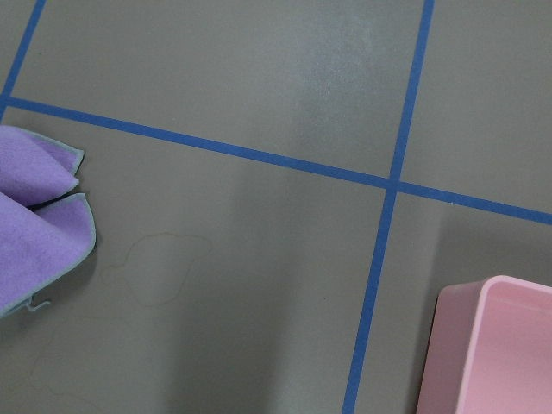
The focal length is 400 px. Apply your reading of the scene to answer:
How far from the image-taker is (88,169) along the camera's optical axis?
39.3cm

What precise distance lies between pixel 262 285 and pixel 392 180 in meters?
0.157

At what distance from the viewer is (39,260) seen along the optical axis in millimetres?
334

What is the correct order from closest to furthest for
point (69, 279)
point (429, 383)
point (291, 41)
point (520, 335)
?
point (429, 383), point (520, 335), point (69, 279), point (291, 41)

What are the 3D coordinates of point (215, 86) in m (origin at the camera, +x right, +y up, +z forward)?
(-0.062, 0.120, 0.401)

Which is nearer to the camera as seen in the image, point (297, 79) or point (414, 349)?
point (414, 349)

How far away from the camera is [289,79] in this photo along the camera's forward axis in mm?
399

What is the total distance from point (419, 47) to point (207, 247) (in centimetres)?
28.8

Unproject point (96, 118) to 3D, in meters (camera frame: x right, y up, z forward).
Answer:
(-0.182, 0.088, 0.401)

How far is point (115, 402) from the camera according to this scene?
357 mm

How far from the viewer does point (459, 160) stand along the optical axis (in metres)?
0.379

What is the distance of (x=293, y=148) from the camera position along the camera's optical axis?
15.25 inches

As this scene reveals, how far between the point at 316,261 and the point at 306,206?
2.07 inches

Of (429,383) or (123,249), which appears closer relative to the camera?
(429,383)

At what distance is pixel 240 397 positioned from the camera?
35.3cm

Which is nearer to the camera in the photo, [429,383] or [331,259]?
[429,383]

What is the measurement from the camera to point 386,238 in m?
0.370

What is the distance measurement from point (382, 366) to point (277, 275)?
0.400 feet

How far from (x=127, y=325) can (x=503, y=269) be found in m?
0.347

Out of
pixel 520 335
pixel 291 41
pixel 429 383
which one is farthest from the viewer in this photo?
pixel 291 41

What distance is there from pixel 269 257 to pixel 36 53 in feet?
1.059

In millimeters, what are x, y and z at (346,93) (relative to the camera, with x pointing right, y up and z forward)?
(68, 111, 394)

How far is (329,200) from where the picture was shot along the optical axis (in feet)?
1.240
